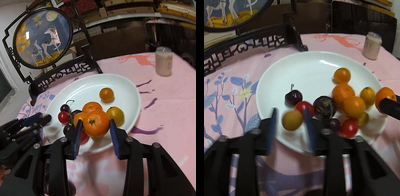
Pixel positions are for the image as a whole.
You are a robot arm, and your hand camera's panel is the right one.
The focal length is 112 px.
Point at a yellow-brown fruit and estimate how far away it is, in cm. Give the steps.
Pixel: (292, 120)
Edges: (282, 125), (302, 115)
Apparent size = sqrt((302 - 282)**2 + (125 - 115)**2) = 22 px
Physical size ~ 2.4 cm
Depth = focal length * physical size / apparent size = 112 * 2.4 / 22 = 12.2 cm
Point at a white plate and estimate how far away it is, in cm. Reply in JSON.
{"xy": [308, 61], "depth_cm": 28.1}
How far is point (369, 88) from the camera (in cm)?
16.7
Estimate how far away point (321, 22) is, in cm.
94.1
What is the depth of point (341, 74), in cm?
21.4
